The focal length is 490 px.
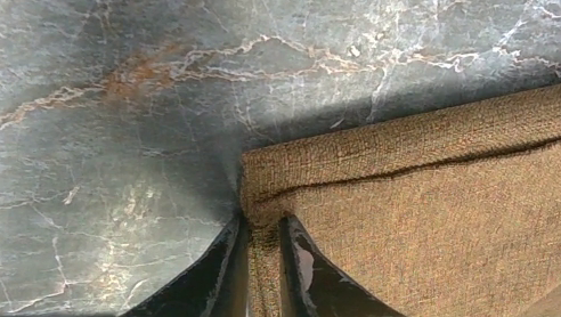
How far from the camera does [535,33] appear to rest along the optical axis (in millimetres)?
136

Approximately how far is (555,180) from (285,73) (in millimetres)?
117

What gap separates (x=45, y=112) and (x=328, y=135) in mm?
71

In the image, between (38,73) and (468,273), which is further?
(468,273)

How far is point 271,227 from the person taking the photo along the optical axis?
14.8 centimetres

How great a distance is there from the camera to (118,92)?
0.355ft

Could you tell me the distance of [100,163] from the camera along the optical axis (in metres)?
0.119

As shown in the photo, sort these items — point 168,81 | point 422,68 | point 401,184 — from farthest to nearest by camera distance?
point 401,184
point 422,68
point 168,81

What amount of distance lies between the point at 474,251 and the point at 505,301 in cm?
6.1

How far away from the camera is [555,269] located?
0.231 metres

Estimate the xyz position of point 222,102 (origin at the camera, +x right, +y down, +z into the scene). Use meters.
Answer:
(-0.014, -0.014, 0.118)

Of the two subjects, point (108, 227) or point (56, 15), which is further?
point (108, 227)

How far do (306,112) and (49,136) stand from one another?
0.204ft

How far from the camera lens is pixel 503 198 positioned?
176 millimetres

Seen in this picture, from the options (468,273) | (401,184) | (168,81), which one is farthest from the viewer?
(468,273)

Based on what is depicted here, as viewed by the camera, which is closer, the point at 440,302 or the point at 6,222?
the point at 6,222

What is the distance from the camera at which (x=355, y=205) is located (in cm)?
15.4

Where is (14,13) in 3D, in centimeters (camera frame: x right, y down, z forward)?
(-5.0, -2.7, 9.0)

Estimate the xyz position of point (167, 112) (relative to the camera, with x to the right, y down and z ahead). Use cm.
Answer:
(-2.7, -1.1, 11.5)

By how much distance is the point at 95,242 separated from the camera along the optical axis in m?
0.135

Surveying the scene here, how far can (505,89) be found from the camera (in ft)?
0.481

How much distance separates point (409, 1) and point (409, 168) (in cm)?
5.2
